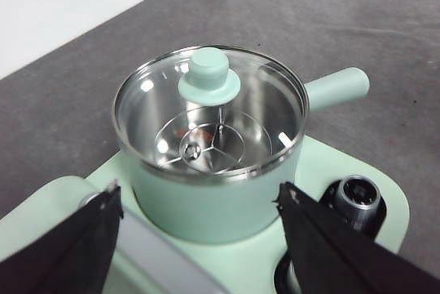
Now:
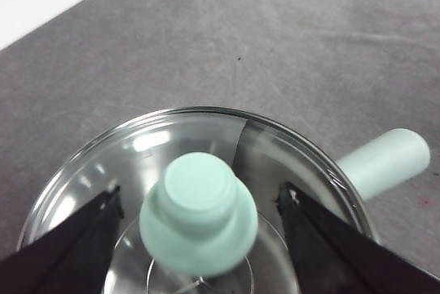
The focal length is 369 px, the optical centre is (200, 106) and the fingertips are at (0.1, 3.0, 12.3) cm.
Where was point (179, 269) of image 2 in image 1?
[198, 101]
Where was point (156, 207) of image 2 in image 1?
[187, 78]
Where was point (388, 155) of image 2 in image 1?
[339, 82]
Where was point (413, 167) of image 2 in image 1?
[356, 89]
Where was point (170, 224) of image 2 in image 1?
[195, 83]
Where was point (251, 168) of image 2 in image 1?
[251, 90]
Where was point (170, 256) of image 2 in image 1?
[194, 97]
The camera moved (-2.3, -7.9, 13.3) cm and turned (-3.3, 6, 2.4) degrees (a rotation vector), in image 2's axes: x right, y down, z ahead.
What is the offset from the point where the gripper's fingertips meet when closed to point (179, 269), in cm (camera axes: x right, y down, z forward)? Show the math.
In image 1: (198, 101)
Lens distortion: small
Without the rotation = (198, 101) rotated by (3.3, -6, -2.4) degrees = (158, 80)
Disparity in y = 80 - 269 = -189 px
Pixels from centre = 80 - 106 = -26 px
Depth = (focal length * move down - pixels from centre * move ahead) / disparity = (369 * (-7.9) - (-26) * 13.3) / (-189) = (-2915.1 - (-345.8)) / (-189) = -2569.3 / (-189) = 13.6 cm
Right of the camera = (x - centre x) * depth / focal length = (179 - 200) * 13.6 / 369 = -0.8 cm
Down from the camera = (y - centre y) * depth / focal length = (269 - 106) * 13.6 / 369 = 6.0 cm
From the fingertips = (right, down, depth) - fingertips = (-0.8, 6.0, 13.6) - (0.1, 3.0, 12.3) = (-0.9, 3.0, 1.3) cm
Is that point where the fingertips would close? no
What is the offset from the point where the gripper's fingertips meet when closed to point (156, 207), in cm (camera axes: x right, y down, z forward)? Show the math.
In image 1: (187, 78)
Lens distortion: small
Without the rotation = (187, 78) rotated by (3.3, -6, -2.4) degrees = (146, 58)
Disparity in y = 58 - 207 = -149 px
Pixels from centre = 58 - 106 = -48 px
Depth = (focal length * move down - pixels from centre * move ahead) / disparity = (369 * (-7.9) - (-48) * 13.3) / (-149) = (-2915.1 - (-638.4)) / (-149) = -2276.7 / (-149) = 15.3 cm
Right of the camera = (x - centre x) * depth / focal length = (156 - 200) * 15.3 / 369 = -1.8 cm
Down from the camera = (y - centre y) * depth / focal length = (207 - 106) * 15.3 / 369 = 4.2 cm
From the fingertips = (right, down, depth) - fingertips = (-1.8, 4.2, 15.3) - (0.1, 3.0, 12.3) = (-1.9, 1.2, 3.0) cm
Is that point where the fingertips would close? no
